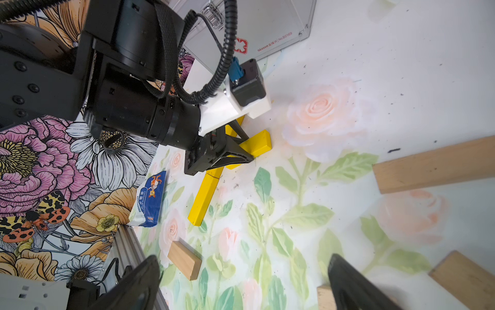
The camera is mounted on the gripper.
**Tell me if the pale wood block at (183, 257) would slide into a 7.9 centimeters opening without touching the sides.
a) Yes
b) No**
a) Yes

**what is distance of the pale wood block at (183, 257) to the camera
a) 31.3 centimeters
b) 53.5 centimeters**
a) 31.3 centimeters

